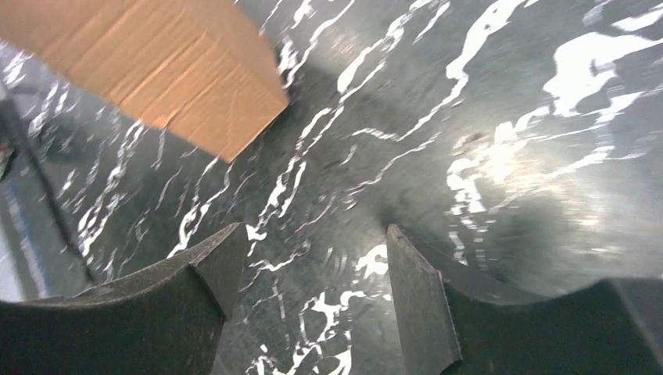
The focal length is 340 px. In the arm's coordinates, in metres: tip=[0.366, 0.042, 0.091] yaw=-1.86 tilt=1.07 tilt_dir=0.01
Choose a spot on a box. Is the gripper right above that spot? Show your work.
Box: at (171, 58)
Spot straight below the gripper: (376, 231)
Offset right in the picture: about -0.069 m
Offset up in the picture: about 0.087 m
Picture right, in the arm's axes = (cos(yaw), sin(yaw)) = (cos(-1.86), sin(-1.86)) = (-0.285, -0.958)
Picture up, in the arm's axes = (-sin(yaw), cos(yaw)) = (0.958, -0.285)
Move = offset right * picture right + offset up * picture up = -0.069 * (-0.285, -0.958) + 0.087 * (0.958, -0.285) = (0.103, 0.041) m
Goal = tip + move = (0.366, 0.042) + (0.103, 0.041) = (0.469, 0.083) m
Distance to move = sqrt(0.103^2 + 0.041^2) = 0.111 m
Lined up (within 0.02 m)? 0.111 >= 0.02, so no
